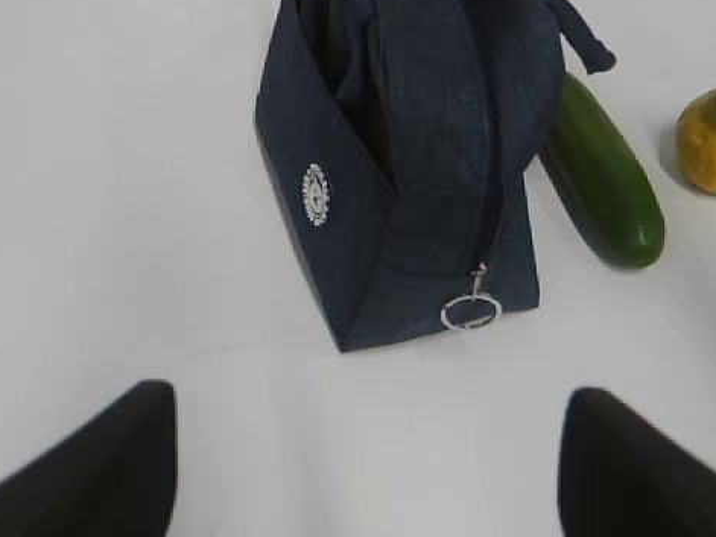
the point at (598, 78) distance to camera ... 55.3 cm
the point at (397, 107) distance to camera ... 29.0 cm
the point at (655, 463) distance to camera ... 9.2 cm
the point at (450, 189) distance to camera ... 30.3 cm
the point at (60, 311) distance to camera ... 41.8 cm
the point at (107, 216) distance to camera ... 46.3 cm
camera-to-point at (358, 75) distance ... 32.3 cm
